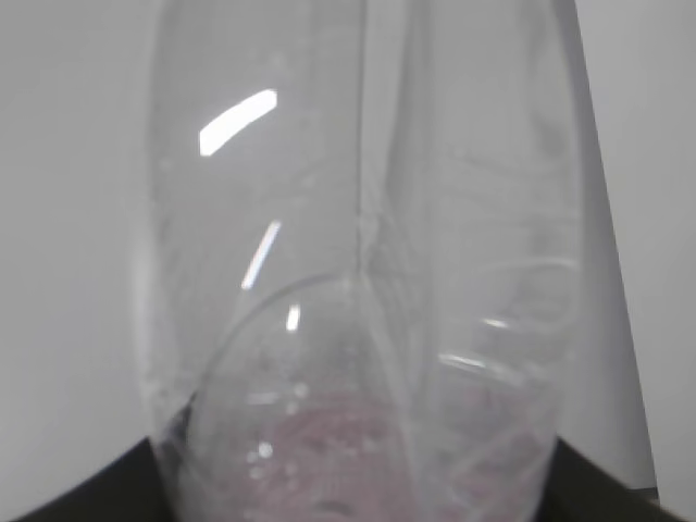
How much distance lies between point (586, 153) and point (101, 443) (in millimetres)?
366

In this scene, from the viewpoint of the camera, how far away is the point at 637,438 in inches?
12.97

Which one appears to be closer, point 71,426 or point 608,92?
point 71,426

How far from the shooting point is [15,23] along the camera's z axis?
35.4 centimetres

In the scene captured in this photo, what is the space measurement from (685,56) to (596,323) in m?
0.164

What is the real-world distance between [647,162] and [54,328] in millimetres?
368

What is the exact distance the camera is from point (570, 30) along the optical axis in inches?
15.91

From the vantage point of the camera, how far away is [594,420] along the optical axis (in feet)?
1.085

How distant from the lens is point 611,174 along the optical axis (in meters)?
0.372

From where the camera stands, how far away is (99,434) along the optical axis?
0.306 m

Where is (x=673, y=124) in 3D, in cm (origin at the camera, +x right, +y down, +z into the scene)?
(18.3, -6.7, 30.3)

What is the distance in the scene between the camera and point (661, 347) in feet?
1.059

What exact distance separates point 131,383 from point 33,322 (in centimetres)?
6.9

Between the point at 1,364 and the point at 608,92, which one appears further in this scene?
the point at 608,92

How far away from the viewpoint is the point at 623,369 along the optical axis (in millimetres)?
340

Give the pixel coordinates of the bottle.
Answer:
(359, 273)

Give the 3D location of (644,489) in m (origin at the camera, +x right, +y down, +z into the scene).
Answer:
(0.179, 0.149, 0.326)
